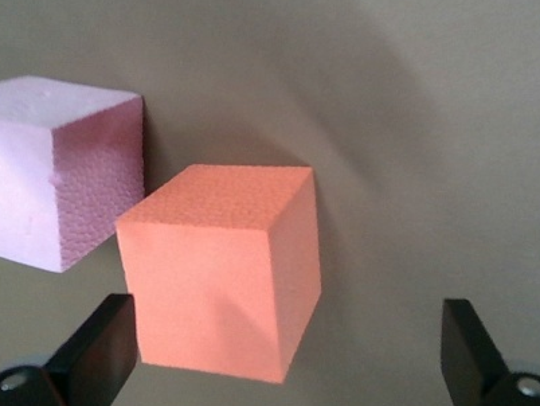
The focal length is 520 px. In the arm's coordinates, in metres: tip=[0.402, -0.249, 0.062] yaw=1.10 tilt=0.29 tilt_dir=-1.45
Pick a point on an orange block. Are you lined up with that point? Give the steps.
Orange block: pixel (226, 270)
Where the gripper would land: (337, 230)
Gap right in the image ≈ -0.026 m
Gap up in the image ≈ 0.010 m, after correcting for the viewing angle (in raw pixels, the point is below the landing spot)
Image right, in the arm's axes = (cos(yaw), sin(yaw)) = (cos(1.10), sin(1.10)) = (0.454, 0.891)
Image up, in the arm's axes = (-sin(yaw), cos(yaw)) = (-0.891, 0.454)
Move = gap right * image right + gap up * image up = -0.026 * (0.454, 0.891) + 0.010 * (-0.891, 0.454) = (-0.021, -0.019) m
Goal = tip + move = (0.402, -0.249) + (-0.021, -0.019) = (0.381, -0.268) m
Distance to move = sqrt((-0.021)^2 + (-0.019)^2) = 0.028 m
Lined up (within 0.02 m)? 0.028 >= 0.02, so no
